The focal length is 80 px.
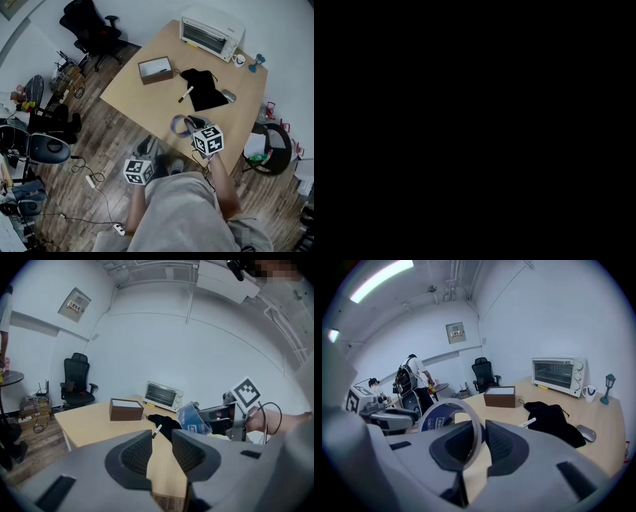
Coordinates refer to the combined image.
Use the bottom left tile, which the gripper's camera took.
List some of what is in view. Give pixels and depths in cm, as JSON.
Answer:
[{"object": "roll", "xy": [194, 419], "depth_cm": 12.8}]

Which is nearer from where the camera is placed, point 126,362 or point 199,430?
point 199,430

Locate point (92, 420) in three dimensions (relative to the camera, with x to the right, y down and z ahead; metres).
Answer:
(-0.356, 0.184, 0.360)

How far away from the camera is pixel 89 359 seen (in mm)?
1442

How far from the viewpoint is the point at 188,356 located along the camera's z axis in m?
1.04

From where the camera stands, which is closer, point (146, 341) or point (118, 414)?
point (118, 414)

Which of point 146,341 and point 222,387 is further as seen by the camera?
point 146,341

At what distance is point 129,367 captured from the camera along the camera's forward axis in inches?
48.30

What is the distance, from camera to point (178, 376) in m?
1.07

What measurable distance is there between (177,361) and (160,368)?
0.27 meters

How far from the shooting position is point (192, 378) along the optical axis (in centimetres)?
103.2

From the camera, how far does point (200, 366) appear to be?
1.01m

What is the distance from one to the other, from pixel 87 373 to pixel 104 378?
1.765 feet

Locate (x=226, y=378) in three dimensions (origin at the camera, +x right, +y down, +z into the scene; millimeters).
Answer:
(987, -111, 925)

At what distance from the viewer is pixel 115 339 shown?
1.29 m

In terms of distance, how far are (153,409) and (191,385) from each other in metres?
0.61

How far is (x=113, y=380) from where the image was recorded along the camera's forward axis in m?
1.30

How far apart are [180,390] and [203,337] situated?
0.90 metres
